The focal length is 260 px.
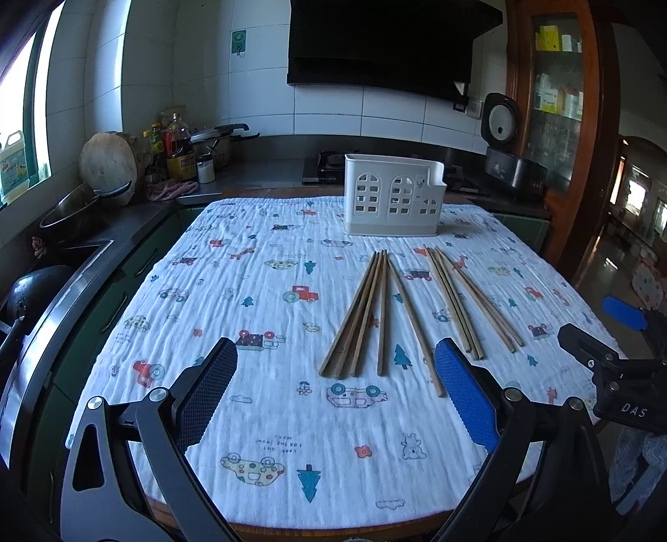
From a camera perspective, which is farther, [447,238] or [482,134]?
[482,134]

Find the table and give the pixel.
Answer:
[266,530]

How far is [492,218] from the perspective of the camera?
0.627 meters

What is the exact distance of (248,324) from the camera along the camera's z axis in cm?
28.6

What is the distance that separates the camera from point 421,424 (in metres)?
0.191

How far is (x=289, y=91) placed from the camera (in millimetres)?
1007

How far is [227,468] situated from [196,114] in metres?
1.422

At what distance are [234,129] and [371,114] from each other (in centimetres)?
65.8

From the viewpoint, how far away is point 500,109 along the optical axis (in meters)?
0.927

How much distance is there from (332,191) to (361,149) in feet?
2.016

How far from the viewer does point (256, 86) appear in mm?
968

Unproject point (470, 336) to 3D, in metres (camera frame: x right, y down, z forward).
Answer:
(0.160, 0.080, 0.270)

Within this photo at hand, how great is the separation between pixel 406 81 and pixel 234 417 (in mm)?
1358

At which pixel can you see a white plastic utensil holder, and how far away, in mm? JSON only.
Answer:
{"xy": [392, 196], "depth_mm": 443}

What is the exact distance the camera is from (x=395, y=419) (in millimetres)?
197

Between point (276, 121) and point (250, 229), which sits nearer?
point (250, 229)

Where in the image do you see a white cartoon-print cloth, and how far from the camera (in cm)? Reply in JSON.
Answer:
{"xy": [259, 292], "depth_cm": 33.6}

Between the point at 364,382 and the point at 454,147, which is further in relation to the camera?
the point at 454,147

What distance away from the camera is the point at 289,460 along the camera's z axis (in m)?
0.163

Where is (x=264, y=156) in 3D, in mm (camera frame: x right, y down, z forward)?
(-355, -560, 1157)
